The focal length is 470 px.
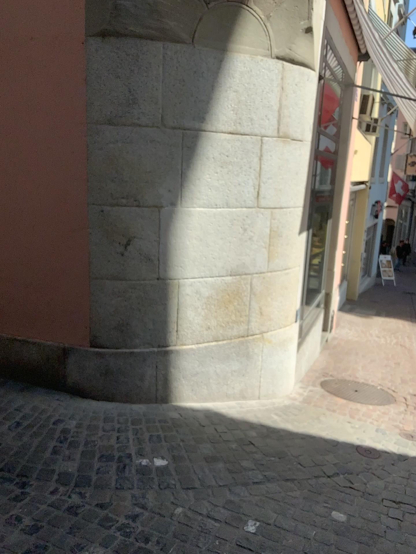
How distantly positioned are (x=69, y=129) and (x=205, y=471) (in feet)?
7.55

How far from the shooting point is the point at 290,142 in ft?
11.6

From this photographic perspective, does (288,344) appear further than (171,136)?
Yes

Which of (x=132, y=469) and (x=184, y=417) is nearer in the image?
(x=132, y=469)

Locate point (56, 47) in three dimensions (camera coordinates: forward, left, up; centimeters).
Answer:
(295, 97, 144)

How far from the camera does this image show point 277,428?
333 cm

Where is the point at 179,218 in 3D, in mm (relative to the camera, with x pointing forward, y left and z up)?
(3211, 200, 391)

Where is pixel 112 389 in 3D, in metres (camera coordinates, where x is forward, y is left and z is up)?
(3.36, 0.69, -0.82)

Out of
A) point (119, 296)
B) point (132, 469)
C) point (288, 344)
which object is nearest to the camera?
point (132, 469)

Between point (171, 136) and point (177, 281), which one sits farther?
point (177, 281)

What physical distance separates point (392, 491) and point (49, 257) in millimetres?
2659

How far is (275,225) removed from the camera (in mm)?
3619

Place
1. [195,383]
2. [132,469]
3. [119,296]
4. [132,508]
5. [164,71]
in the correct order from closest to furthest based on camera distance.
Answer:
[132,508] < [132,469] < [164,71] < [119,296] < [195,383]

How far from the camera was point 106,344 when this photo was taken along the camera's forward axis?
331 cm

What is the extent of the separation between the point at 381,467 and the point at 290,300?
145 cm

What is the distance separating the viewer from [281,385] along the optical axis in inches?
159

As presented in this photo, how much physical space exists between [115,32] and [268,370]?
273cm

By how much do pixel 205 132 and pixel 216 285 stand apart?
1.09m

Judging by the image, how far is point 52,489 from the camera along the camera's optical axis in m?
2.49

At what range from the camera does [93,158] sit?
9.92 ft

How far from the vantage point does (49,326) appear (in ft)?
11.1

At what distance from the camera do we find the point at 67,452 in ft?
9.16

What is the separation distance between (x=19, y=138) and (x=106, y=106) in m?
0.68
